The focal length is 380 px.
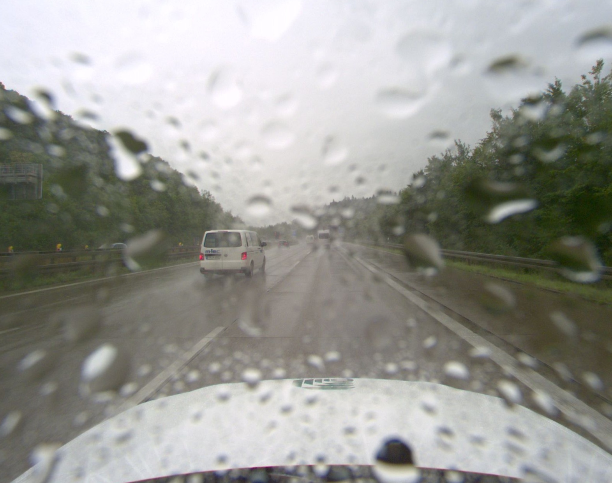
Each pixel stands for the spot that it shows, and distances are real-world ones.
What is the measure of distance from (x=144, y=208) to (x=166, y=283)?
71.6 m

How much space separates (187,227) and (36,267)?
20.1 ft

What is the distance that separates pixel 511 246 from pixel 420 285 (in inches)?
440

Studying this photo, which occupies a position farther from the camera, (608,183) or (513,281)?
(608,183)

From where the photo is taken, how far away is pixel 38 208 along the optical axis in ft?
158

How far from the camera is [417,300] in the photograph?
8786 millimetres

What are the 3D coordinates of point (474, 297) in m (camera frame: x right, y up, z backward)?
(4.07, -1.32, -8.98)

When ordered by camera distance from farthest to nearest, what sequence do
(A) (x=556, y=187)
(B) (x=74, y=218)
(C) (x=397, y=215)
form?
(B) (x=74, y=218) > (C) (x=397, y=215) > (A) (x=556, y=187)

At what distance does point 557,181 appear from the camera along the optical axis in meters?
16.6

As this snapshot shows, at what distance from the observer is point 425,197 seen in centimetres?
4001

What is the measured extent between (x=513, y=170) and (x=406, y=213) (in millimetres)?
28372

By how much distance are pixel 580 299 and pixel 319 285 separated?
673 centimetres

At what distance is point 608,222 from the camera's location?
15.8m

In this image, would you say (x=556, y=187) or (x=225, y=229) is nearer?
(x=225, y=229)

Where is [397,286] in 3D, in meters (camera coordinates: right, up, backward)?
(2.70, -1.30, -11.01)

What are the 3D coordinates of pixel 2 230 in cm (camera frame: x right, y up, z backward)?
(-3430, 125, -4391)

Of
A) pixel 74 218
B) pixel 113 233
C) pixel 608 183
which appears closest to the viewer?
pixel 608 183

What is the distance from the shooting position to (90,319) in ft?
23.6

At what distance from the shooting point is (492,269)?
45.4ft

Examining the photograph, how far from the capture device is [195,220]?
13.2 m

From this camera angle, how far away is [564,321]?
6.22 m

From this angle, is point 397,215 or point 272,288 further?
point 397,215

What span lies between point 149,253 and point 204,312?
1312cm
